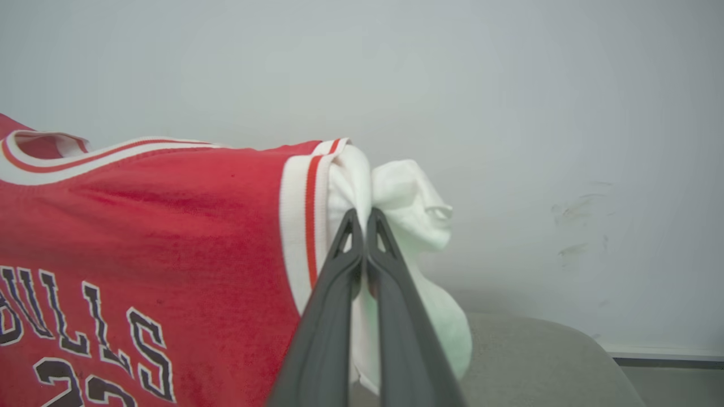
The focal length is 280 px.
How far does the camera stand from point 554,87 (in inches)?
15.62

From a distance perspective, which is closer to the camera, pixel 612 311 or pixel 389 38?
pixel 389 38

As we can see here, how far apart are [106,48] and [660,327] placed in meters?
1.29

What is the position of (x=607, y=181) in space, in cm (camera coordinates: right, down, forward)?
(42.5, -3.1, 45.8)

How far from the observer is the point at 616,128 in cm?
41.5

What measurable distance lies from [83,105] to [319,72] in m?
0.45

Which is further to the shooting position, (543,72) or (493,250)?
(493,250)

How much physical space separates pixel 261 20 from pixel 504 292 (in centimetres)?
69.3

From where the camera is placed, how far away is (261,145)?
0.48 meters

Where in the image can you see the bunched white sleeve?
(413,209)

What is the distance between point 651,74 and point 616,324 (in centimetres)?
57.9

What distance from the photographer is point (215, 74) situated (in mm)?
432

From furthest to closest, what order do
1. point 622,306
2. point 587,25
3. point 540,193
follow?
1. point 622,306
2. point 540,193
3. point 587,25

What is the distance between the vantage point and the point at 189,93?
450mm

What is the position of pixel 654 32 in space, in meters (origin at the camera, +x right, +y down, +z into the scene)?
(0.405, -0.230, 0.349)

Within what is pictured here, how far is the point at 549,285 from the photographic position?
58.6 centimetres

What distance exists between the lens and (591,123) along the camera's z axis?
1.362 ft

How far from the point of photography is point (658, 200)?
1.524 ft
